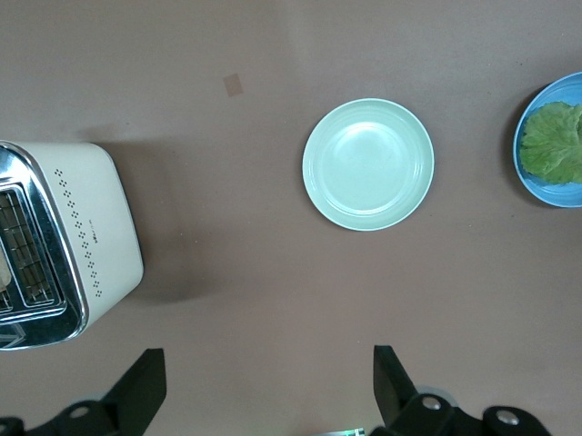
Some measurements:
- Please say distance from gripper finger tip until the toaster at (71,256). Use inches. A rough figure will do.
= 14
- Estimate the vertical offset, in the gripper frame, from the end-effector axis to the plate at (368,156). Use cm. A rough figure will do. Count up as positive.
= 13
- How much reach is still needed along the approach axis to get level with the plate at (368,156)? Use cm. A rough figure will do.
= 39
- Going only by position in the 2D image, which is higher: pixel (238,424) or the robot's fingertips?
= the robot's fingertips
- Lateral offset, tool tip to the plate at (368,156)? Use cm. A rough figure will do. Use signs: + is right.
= 13
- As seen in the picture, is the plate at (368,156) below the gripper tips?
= no
